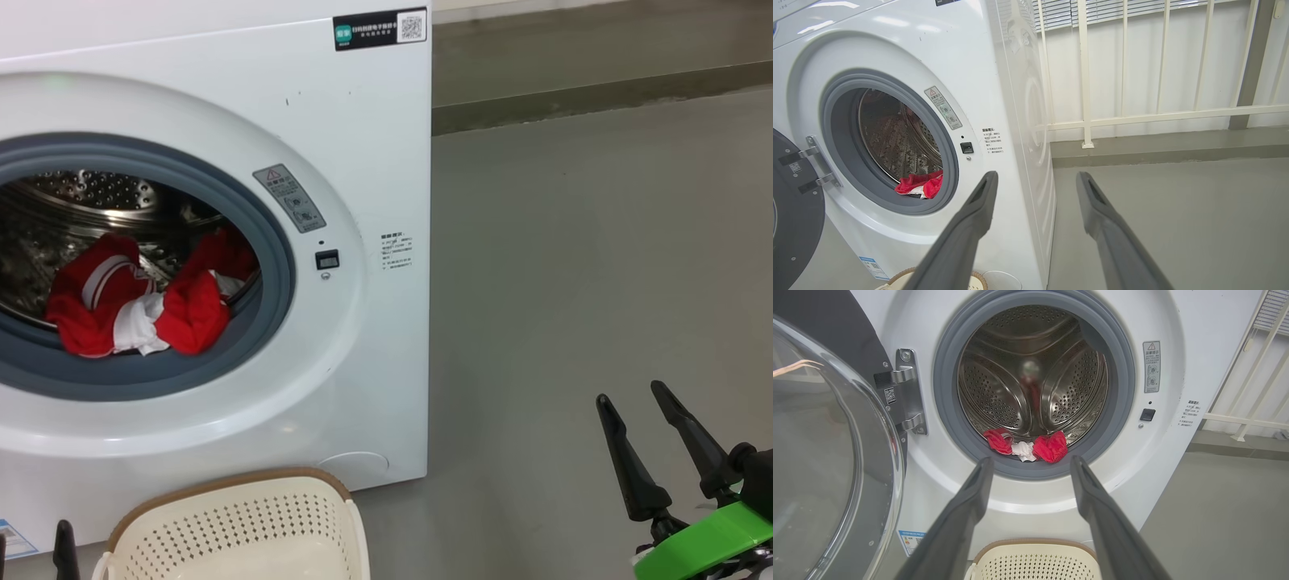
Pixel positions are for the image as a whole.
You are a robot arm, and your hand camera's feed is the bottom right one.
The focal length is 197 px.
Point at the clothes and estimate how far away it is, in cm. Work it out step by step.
Pixel: (1051, 447)
Endpoints: (1033, 453), (1066, 444)
Apparent size = sqrt((1066 - 1033)^2 + (453 - 444)^2) = 34 px
Real size: about 7.7 cm
Depth = focal length * real size / apparent size = 197 * 7.7 / 34 = 44.6 cm
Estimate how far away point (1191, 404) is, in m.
0.329
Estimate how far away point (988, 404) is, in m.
0.696
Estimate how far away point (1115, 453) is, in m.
0.397
